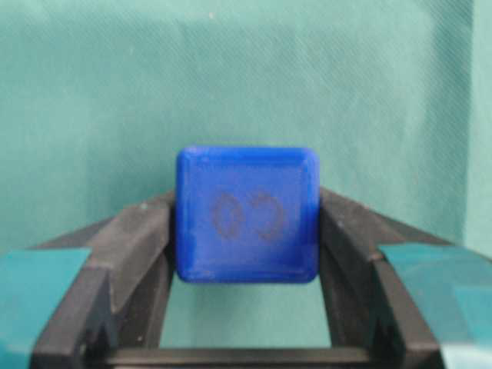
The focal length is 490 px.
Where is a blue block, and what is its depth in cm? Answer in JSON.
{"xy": [248, 200], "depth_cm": 13.4}
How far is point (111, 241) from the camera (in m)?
0.11
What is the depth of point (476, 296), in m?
0.09
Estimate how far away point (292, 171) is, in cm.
13.4
